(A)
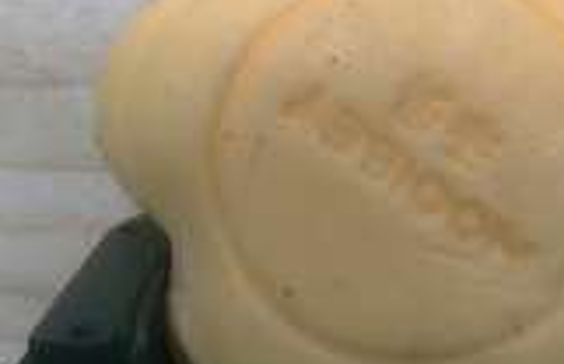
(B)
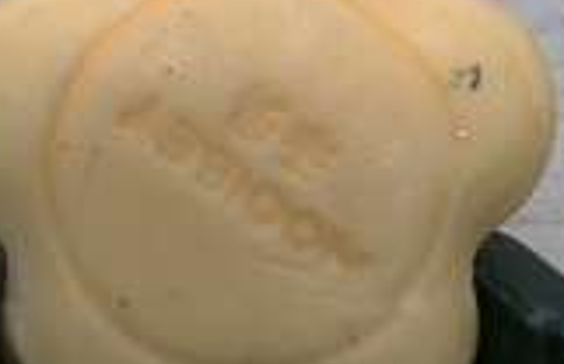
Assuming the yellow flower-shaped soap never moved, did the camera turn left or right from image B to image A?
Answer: Left.
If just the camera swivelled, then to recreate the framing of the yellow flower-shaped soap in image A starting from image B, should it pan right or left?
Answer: Left.
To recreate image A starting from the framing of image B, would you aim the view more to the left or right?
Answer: Left.
